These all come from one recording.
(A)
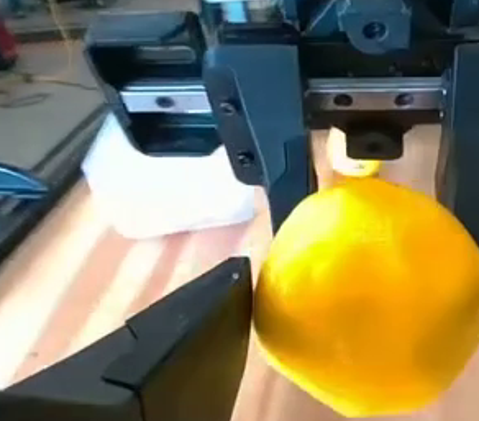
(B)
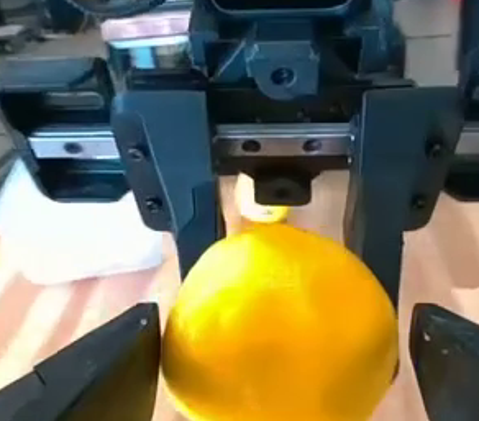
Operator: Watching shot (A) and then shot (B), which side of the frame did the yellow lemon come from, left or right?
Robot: right
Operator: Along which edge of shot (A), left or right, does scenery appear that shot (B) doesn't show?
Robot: left
